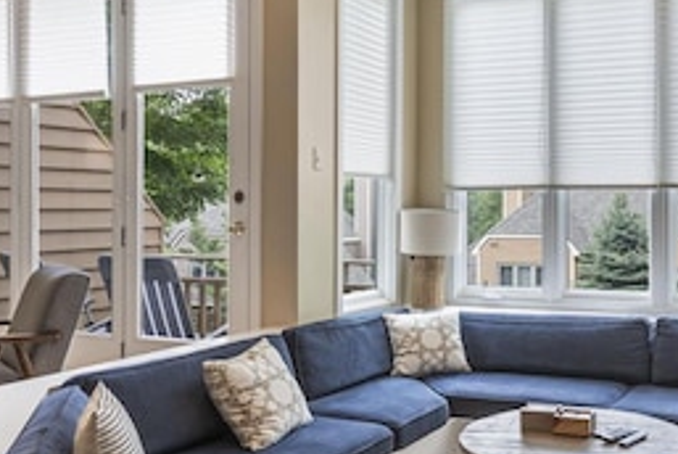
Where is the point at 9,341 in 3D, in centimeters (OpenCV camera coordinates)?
(-138, 50, 376)

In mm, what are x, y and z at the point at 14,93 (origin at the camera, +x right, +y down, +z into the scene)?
(-1847, -801, 5050)

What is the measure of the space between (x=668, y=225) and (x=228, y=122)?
8.11 feet

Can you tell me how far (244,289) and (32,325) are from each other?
0.96 meters

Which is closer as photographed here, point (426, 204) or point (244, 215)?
point (244, 215)

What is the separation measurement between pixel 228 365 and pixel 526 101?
8.00 feet

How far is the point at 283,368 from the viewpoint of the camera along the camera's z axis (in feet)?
10.5

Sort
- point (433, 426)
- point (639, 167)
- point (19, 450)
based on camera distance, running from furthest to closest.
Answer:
point (639, 167) > point (433, 426) > point (19, 450)

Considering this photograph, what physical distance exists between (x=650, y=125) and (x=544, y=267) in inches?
41.9

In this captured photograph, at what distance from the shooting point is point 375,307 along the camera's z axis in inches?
180

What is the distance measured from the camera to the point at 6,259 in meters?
5.18

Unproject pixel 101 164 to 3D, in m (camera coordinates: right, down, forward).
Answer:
(-1.27, -0.36, 4.69)

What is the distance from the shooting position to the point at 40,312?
4035mm

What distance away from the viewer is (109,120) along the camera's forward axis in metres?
4.62

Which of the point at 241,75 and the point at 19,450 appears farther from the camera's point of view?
the point at 241,75

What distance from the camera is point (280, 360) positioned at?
3.26m

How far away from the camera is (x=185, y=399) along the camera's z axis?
3.00 m

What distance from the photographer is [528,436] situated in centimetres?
271

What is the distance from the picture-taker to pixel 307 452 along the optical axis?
285 cm

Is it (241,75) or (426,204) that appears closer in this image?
(241,75)

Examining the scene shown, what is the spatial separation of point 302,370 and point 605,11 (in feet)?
8.58

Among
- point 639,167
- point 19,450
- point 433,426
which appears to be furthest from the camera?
point 639,167

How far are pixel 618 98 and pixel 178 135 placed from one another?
245cm
